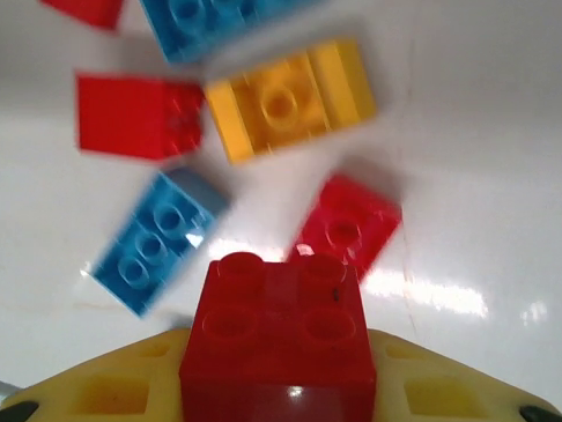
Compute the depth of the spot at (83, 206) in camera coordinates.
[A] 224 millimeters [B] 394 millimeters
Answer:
A
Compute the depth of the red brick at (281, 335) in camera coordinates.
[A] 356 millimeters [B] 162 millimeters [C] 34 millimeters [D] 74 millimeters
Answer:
D
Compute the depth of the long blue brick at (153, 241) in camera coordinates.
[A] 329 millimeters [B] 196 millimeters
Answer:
B
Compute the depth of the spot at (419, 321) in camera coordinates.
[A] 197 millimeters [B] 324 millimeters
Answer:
A
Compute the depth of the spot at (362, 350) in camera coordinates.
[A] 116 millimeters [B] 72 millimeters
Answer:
B
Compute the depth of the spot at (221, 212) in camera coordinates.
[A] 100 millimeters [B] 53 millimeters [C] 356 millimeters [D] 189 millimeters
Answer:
D
